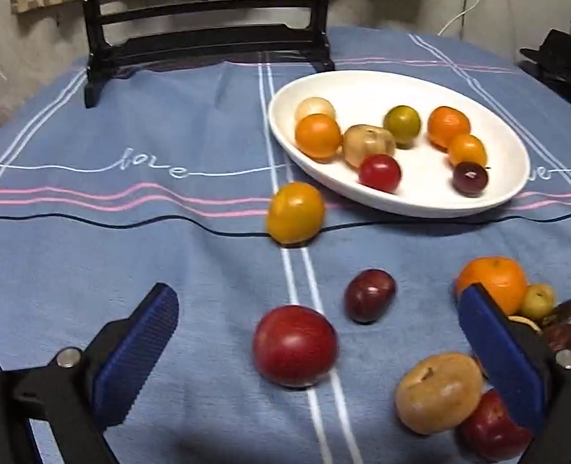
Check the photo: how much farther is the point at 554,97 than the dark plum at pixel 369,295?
26 centimetres
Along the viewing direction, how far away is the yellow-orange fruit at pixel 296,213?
23 centimetres
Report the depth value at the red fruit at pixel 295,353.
15 centimetres
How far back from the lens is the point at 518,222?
24 centimetres
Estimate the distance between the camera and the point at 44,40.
91 centimetres
